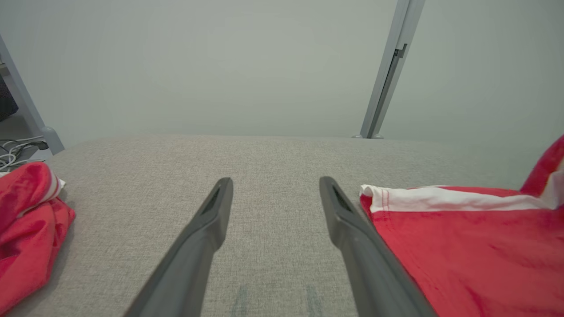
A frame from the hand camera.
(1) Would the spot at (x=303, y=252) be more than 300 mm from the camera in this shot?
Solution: No
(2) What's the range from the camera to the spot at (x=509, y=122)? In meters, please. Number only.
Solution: 0.707
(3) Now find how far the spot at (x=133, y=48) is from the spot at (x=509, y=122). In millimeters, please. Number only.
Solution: 1159
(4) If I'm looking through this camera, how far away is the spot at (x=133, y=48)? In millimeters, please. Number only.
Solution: 540
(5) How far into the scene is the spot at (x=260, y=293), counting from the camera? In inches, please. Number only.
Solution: 5.9
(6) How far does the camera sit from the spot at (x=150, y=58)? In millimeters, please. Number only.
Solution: 555
